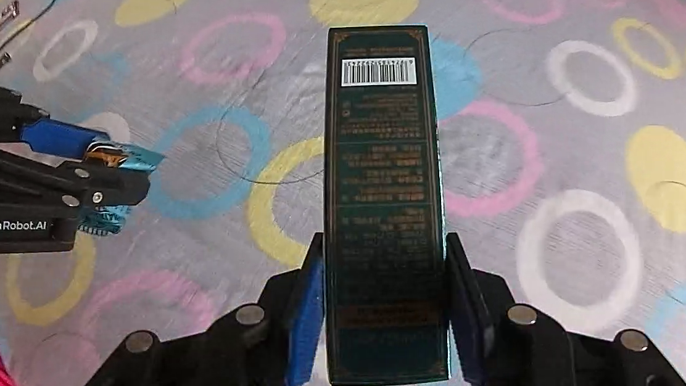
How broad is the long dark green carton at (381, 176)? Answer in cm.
~3.4 centimetres

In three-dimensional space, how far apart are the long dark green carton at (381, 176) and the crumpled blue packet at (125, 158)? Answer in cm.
~13.3 centimetres

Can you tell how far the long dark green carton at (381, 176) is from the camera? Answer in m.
~0.111 metres

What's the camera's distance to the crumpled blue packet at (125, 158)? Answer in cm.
~15.3 centimetres

